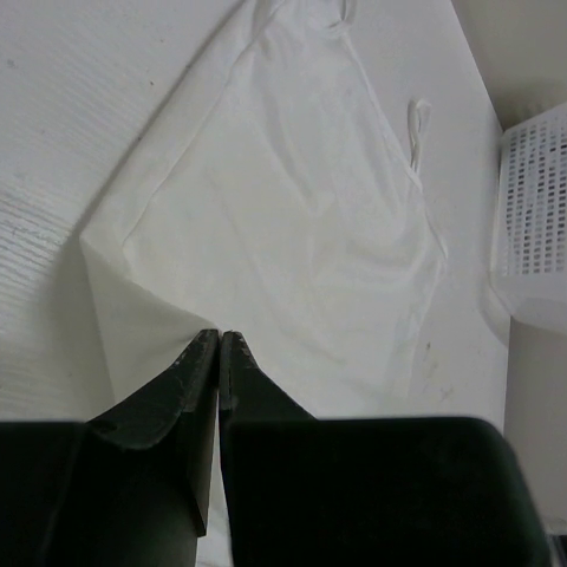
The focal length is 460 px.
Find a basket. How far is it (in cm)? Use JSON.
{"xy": [540, 274], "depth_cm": 62.6}
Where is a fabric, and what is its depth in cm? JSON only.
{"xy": [261, 215], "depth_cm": 28.2}
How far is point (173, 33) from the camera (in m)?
0.231
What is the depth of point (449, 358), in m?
0.544
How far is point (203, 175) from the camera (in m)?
0.246
